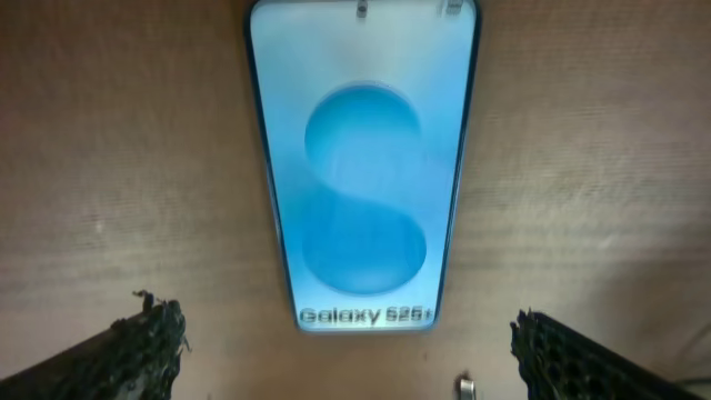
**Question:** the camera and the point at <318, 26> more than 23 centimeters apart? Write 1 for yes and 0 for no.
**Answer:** 0

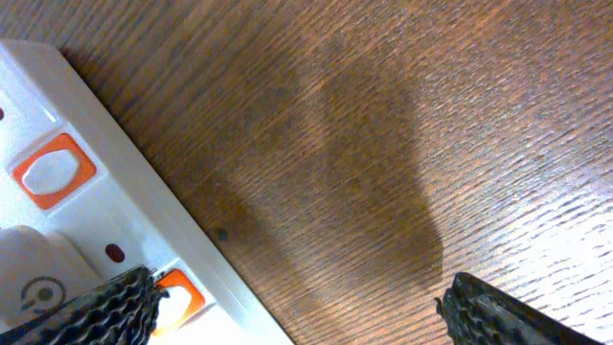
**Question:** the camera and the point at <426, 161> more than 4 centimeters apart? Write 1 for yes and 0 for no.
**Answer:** 1

